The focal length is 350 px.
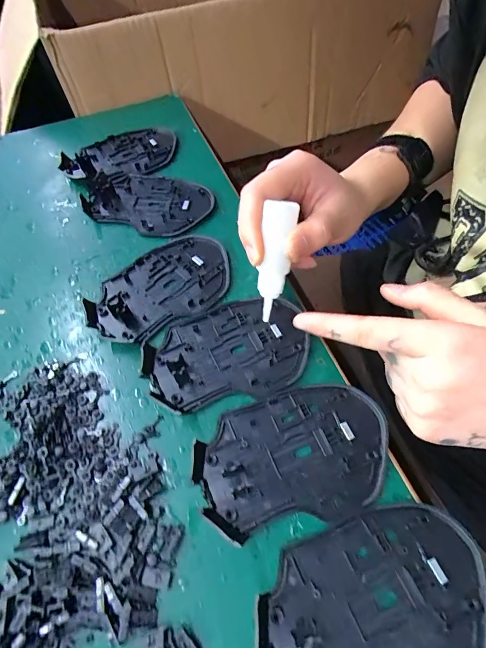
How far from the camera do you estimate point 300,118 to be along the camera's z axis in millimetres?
503

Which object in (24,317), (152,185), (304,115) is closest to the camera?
(24,317)

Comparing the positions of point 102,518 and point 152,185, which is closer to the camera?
point 102,518

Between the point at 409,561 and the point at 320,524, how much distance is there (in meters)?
0.05

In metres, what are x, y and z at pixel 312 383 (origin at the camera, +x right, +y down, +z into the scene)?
(0.045, 0.039, 0.228)

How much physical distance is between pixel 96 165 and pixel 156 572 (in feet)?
1.16

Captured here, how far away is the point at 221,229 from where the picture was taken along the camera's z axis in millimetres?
303

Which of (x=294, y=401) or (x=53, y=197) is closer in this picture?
(x=294, y=401)

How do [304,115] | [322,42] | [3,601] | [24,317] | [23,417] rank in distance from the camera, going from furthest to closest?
[304,115] → [322,42] → [24,317] → [23,417] → [3,601]

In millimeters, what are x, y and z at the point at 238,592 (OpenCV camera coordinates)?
(-2, 135, 175)

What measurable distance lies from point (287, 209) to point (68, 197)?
0.752ft

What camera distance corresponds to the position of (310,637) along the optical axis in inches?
6.46

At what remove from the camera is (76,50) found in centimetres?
37.2

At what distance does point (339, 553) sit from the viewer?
0.18 metres

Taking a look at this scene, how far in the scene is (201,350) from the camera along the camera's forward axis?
0.795 feet

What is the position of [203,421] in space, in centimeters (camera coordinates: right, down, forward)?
(-2.5, 6.1, 21.9)

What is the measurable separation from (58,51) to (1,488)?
1.378 ft

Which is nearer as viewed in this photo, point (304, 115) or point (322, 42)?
point (322, 42)

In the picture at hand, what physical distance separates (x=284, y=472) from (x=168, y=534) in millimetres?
71

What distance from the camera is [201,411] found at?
8.72 inches

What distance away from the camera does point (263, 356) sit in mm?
238

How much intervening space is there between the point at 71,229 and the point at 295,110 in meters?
0.36

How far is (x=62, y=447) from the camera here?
8.11 inches
